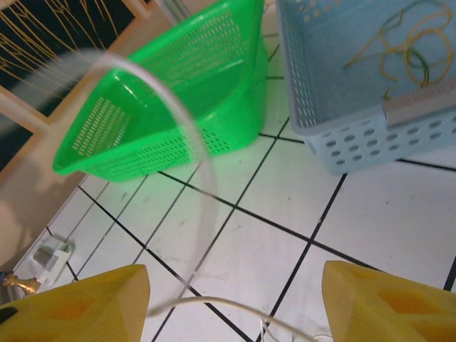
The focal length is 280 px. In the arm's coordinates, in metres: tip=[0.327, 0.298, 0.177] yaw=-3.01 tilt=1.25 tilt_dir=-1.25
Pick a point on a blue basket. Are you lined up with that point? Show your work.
Blue basket: at (356, 136)
Spot straight below the gripper: below the picture
Gap right in the picture ≈ 0.059 m
Gap up in the picture ≈ 0.133 m
Picture right, in the arm's axes = (cos(yaw), sin(yaw)) = (cos(-3.01), sin(-3.01)) = (-0.991, -0.131)
Picture up, in the arm's axes = (-sin(yaw), cos(yaw)) = (0.131, -0.991)
Move = gap right · picture right + gap up · picture up = 0.059 · (-0.991, -0.131) + 0.133 · (0.131, -0.991) = (-0.041, -0.140) m
New position = tip + move = (0.327, 0.298) + (-0.041, -0.140) = (0.286, 0.158) m
Length of the move = √((-0.041)² + (-0.140)²) = 0.146 m
Lined up (within 0.02 m)? 0.146 ≥ 0.02, so no
